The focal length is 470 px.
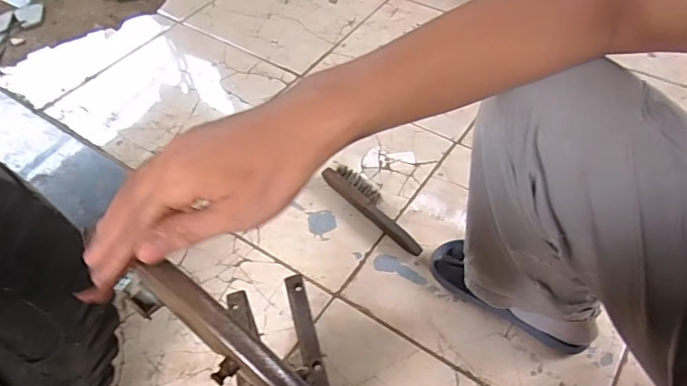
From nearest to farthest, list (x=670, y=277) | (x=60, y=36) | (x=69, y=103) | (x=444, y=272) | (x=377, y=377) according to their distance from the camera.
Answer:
1. (x=670, y=277)
2. (x=377, y=377)
3. (x=444, y=272)
4. (x=69, y=103)
5. (x=60, y=36)

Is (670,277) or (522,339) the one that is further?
(522,339)

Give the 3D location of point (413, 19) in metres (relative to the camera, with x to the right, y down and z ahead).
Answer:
(0.186, -0.458, 1.252)

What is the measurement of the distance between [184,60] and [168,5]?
29.5 cm

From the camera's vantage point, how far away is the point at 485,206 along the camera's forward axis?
474 mm

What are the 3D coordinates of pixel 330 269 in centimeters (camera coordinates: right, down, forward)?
(-2.0, 12.7, 78.4)

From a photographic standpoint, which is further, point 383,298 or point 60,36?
point 60,36

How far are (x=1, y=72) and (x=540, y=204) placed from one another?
1.261 m

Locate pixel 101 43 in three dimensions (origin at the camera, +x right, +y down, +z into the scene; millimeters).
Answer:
(-596, -368, 1223)

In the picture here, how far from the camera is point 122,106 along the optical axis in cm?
107.2

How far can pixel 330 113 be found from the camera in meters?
0.278

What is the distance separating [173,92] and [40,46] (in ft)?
1.396

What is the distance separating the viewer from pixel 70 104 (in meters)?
1.087

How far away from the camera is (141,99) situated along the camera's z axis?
1.077 m

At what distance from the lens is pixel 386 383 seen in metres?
0.653

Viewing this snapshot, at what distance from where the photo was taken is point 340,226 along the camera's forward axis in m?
0.832

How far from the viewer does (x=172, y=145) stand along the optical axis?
11.02 inches

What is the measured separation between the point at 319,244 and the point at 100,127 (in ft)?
1.853

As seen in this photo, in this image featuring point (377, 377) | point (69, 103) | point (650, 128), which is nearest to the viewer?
point (650, 128)

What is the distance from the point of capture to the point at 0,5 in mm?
1364

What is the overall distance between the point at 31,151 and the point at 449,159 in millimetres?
839

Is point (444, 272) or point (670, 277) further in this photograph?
point (444, 272)

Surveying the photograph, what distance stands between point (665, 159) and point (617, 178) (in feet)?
0.113
